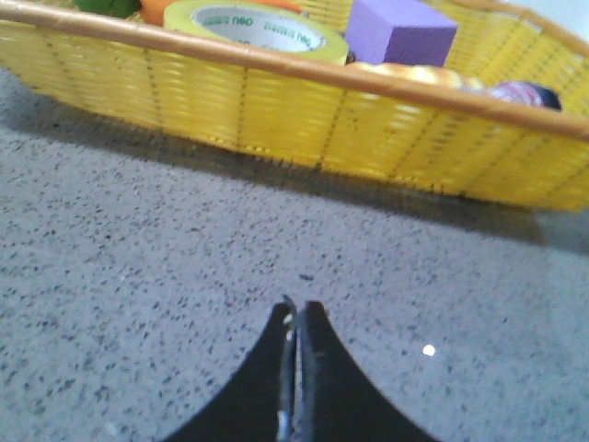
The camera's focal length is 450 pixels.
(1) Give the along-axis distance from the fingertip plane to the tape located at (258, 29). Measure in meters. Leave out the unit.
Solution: 0.239
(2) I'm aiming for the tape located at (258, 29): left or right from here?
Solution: left
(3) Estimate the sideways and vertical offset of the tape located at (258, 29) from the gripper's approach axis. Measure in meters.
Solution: 0.025 to the left and 0.079 up
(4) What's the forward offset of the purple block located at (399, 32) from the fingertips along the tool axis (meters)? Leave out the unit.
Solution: 0.257
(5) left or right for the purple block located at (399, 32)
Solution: right
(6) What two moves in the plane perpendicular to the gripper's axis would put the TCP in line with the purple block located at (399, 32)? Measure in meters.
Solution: 0.078 to the right and 0.077 up
